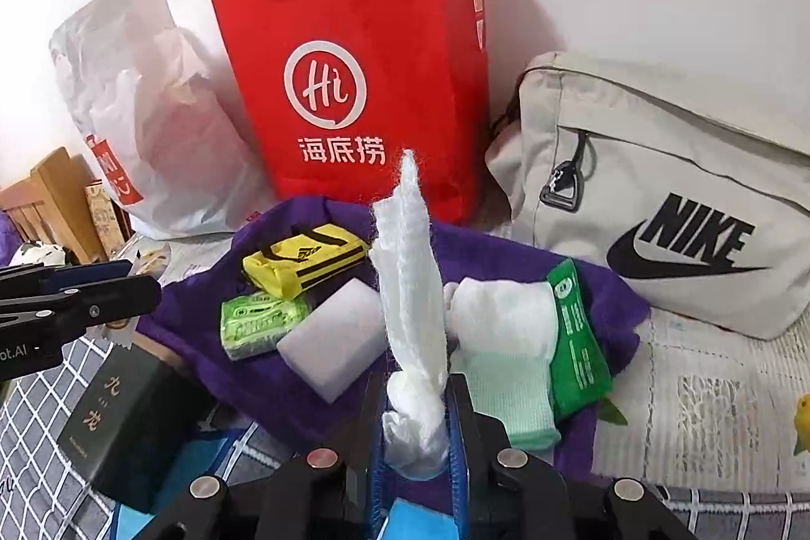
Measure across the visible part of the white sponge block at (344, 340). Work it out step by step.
Actual span ≈ 5.6 cm
Endpoints: (314, 310), (369, 366)
Apparent span = √((369 − 314)² + (366 − 310)²) = 78 px
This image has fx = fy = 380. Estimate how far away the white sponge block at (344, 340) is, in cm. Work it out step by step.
Depth = focal length × actual span / apparent span = 380 × 5.6 / 78 = 27.3 cm
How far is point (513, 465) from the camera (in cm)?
7.5
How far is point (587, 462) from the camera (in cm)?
18.0
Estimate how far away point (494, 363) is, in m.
0.231
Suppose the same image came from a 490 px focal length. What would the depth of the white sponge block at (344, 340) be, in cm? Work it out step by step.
Depth = focal length × actual span / apparent span = 490 × 5.6 / 78 = 35.2 cm
